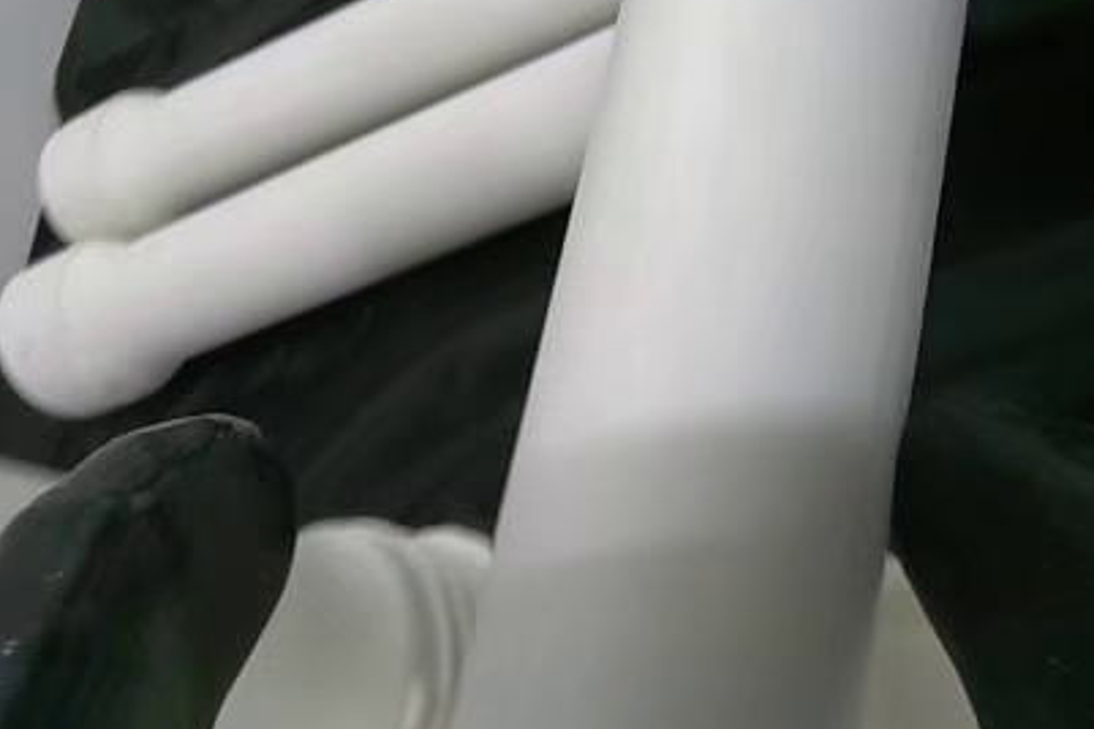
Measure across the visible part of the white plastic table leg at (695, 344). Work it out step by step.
Physical span ≈ 3.1 cm
Endpoints: (550, 316), (908, 386)
Apparent span = sqrt((908 - 550)^2 + (386 - 316)^2) = 365 px
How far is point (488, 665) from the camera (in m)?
0.087
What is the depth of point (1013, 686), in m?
0.078
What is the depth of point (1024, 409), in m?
0.088
